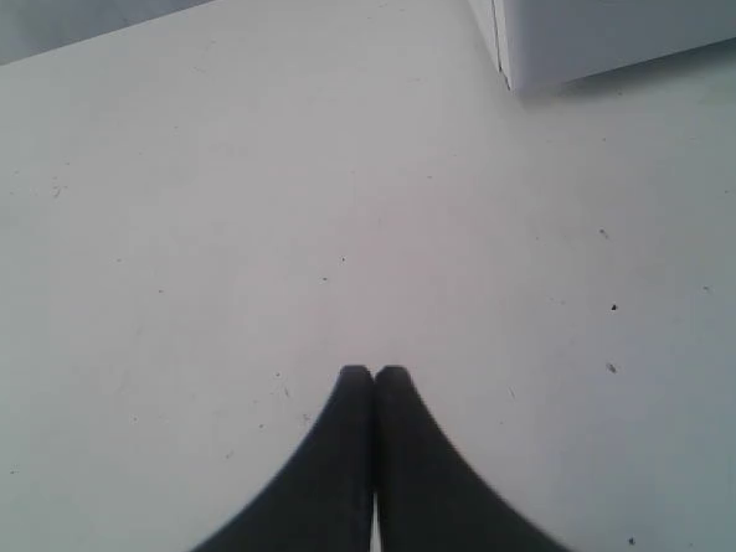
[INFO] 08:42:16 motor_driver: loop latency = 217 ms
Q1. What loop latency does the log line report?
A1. 217 ms

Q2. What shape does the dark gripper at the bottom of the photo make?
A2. A triangle, or arrowhead, pointing up

Q3. I need to know: is the point @ (219,226) over 40 inches from the camera? (Y/N)
A3. N

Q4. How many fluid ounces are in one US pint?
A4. 16 fluid ounces

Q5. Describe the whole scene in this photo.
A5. A pale, whitish flat surface fills most of the view, scattered with small dark specks and marks. A dark gripper points up from the bottom edge, and part of a light grey, box-like object shows at the top right.

Q6. How much distance lies between point (124,112) and the point @ (219,226), point to point in inches? No need to be exact. Just the number.
A6. 9

